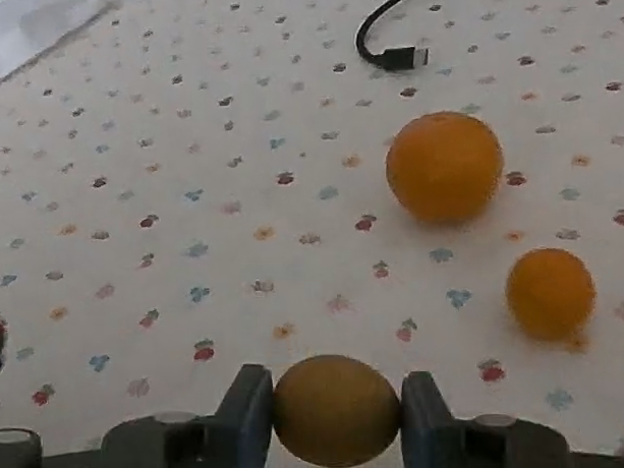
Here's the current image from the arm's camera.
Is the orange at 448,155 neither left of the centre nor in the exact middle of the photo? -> Yes.
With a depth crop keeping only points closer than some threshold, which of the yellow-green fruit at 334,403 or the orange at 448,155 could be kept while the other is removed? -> The yellow-green fruit.
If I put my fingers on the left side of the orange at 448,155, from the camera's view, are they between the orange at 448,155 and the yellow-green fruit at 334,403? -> Yes.
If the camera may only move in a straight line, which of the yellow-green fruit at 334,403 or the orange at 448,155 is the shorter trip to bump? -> The yellow-green fruit.
